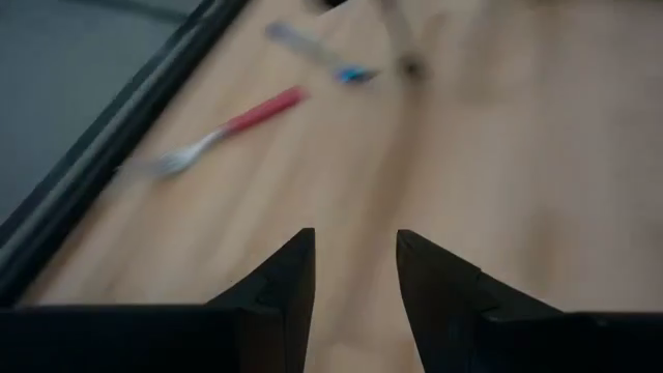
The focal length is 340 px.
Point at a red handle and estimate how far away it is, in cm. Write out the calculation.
Pixel: (293, 94)
Edges: (226, 129), (304, 90)
Size in the image = sqrt((304 - 226)**2 + (129 - 90)**2) = 87 px
True size ~ 9.5 cm
Distance from the camera = focal length * true size / size in the image = 340 * 9.5 / 87 = 37.1 cm
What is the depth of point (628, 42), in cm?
39.8
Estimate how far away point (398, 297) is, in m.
0.264
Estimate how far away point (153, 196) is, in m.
0.316
